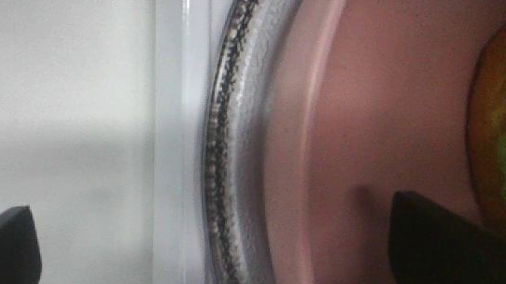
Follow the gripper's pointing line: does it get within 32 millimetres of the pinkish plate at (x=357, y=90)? nope
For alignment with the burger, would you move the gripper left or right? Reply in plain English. My answer: right.
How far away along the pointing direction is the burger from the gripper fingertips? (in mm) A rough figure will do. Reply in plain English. About 30 millimetres along the axis.
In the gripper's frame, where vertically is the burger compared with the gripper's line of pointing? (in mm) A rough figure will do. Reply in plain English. A correction of 16 millimetres up.
